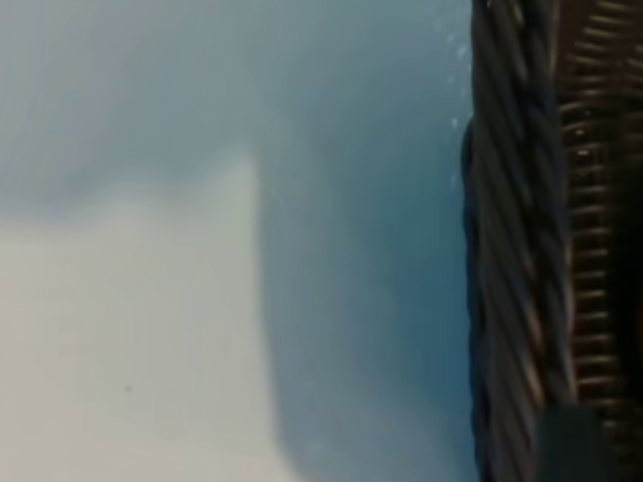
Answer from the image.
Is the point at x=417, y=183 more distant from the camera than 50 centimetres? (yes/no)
no
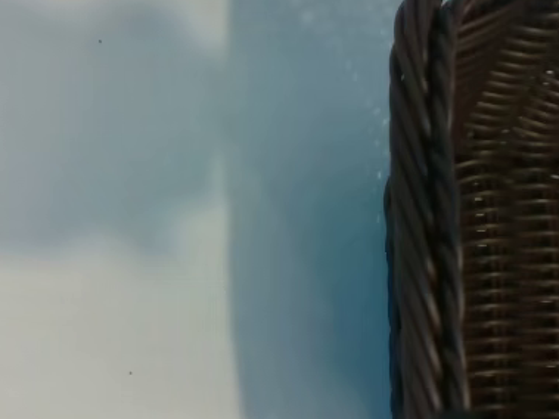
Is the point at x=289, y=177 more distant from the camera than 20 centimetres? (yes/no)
yes
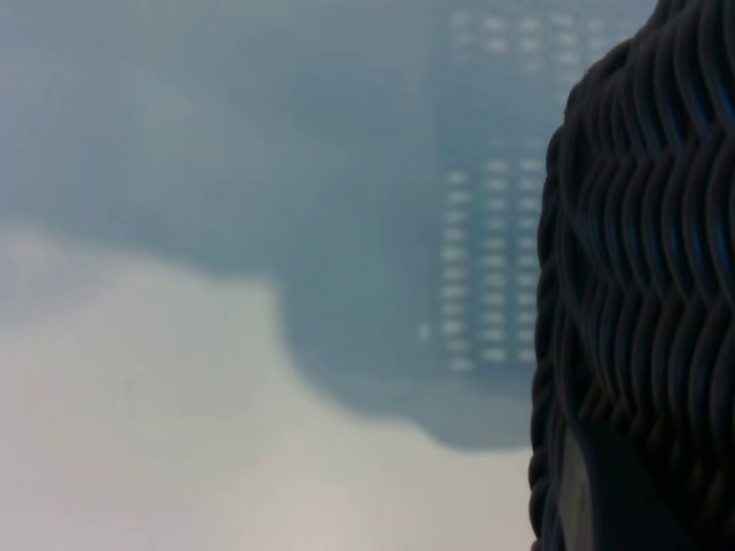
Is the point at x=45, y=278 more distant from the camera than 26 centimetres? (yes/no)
no
